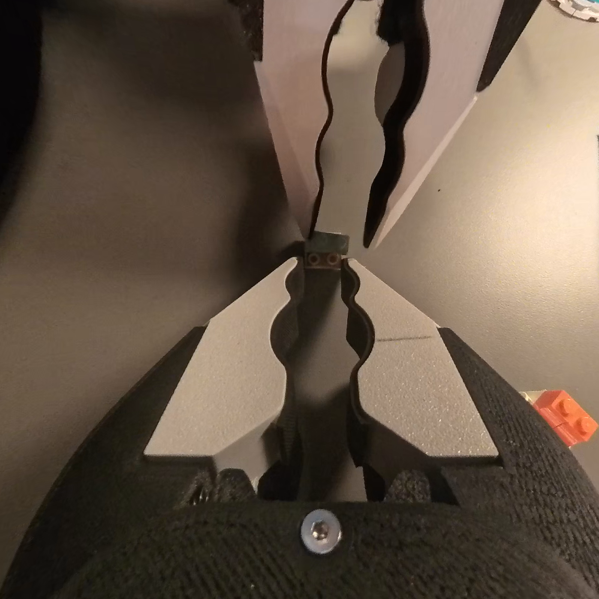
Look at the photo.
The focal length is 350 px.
Find the distance between the spot at pixel x=430, y=531 and the camera.
Answer:
Approx. 5.0 centimetres.
The spot at pixel x=209, y=58: less than 30 centimetres from camera? Reply YES or NO.
Answer:
YES.
Does the camera see the spot at pixel x=60, y=495 at a greater distance than the spot at pixel x=325, y=203? Reply YES or NO.
Answer:
NO.
